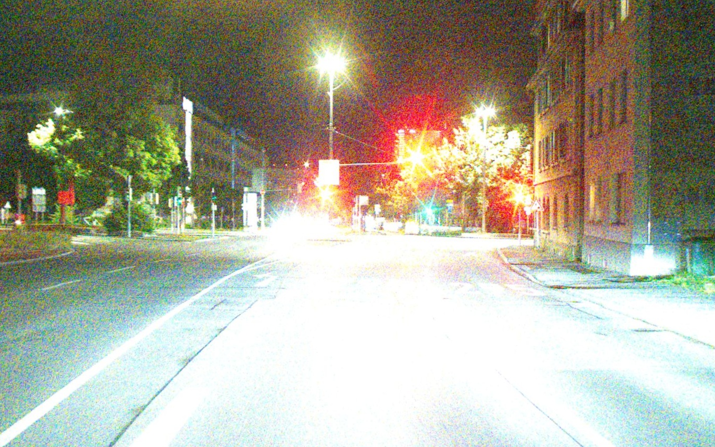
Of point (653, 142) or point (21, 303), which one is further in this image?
point (653, 142)

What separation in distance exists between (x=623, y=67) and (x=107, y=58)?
155 feet

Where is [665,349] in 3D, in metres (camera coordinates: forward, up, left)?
(11.21, -1.56, -4.00)

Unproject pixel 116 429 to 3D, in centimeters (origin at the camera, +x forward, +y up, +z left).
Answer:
(618, -145, 177)

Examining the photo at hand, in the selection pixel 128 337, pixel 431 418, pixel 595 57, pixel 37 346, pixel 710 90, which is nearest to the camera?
pixel 431 418

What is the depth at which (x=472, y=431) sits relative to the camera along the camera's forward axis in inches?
254

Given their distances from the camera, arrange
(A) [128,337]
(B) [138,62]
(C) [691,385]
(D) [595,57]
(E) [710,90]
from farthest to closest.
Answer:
(B) [138,62] > (D) [595,57] > (E) [710,90] > (A) [128,337] > (C) [691,385]

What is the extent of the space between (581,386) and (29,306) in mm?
9628

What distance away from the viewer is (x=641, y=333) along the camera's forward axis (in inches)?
508

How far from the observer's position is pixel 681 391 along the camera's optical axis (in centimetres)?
826

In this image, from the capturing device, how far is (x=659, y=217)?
85.7 feet

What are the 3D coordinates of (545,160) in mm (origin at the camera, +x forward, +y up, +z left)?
(48576, 3370, -10636)

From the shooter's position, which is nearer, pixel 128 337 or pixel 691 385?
pixel 691 385

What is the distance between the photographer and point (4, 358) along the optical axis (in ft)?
29.6

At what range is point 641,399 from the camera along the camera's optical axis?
7887 mm

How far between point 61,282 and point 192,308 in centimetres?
586

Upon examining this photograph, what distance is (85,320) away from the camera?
1259 cm

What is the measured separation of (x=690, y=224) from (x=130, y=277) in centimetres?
1655

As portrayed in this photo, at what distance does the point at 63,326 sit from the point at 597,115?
82.8 ft

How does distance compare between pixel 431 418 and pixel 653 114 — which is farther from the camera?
pixel 653 114

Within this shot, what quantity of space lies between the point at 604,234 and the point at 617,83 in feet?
17.3

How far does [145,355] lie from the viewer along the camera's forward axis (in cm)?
949

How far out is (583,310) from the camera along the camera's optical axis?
16.2 meters
